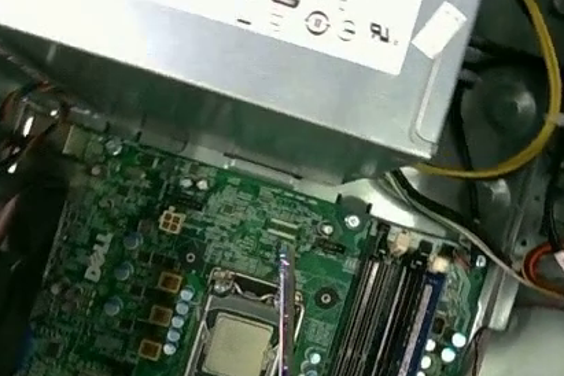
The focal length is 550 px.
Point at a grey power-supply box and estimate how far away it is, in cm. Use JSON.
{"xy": [231, 6], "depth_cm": 14.6}
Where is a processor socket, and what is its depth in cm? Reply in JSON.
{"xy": [232, 353], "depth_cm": 28.3}
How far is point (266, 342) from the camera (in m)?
0.284
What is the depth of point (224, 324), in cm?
28.3
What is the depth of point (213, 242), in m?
0.288
